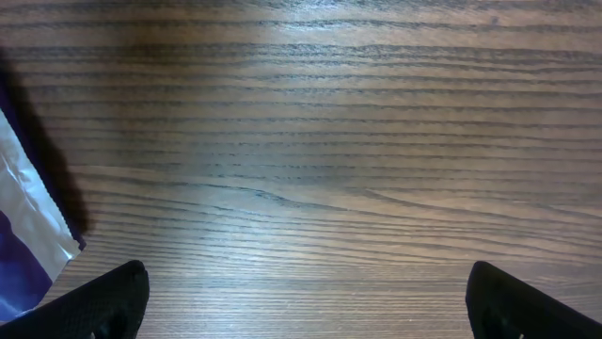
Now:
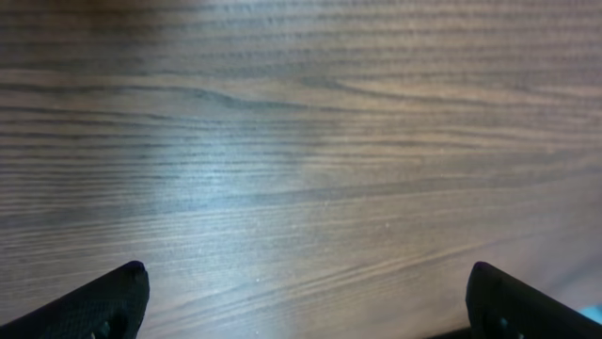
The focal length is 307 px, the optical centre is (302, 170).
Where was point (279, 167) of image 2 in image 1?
[316, 257]
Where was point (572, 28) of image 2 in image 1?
[587, 161]
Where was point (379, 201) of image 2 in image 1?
[404, 296]
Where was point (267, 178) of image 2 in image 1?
[303, 266]
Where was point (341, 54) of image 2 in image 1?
[381, 171]
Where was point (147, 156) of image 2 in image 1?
[206, 238]
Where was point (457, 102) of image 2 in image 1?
[482, 214]
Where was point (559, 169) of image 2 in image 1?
[589, 282]
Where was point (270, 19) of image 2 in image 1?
[326, 143]
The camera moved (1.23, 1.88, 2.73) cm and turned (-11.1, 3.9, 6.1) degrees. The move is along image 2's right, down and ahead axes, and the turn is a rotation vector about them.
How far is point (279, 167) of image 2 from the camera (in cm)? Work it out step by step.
Same point in image 1: (316, 257)
Lens distortion: small
With the camera's turn undone = (316, 257) rotated by (11.1, -3.9, -6.1) degrees = (301, 195)
Shift in y = 195 − 167 = 28 px
Pixels from centre = 195 − 170 = 25 px
Depth = (focal length × move down − pixels from centre × move ahead) / shift = (307 × 1.88 − 25 × 2.73) / 28 = (577.16 − 68.25) / 28 = 508.91 / 28 = 18.2 cm
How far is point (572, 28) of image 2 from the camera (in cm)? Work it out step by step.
Same point in image 1: (587, 161)
Lens distortion: small
With the camera's turn undone = (587, 161) rotated by (11.1, -3.9, -6.1) degrees = (553, 74)
Shift in y = 74 − 28 = 46 px
Pixels from centre = 74 − 170 = -96 px
Depth = (focal length × move down − pixels from centre × move ahead) / shift = (307 × 1.88 − (-96) × 2.73) / 46 = (577.16 − (-262.08)) / 46 = 839.24 / 46 = 18.2 cm
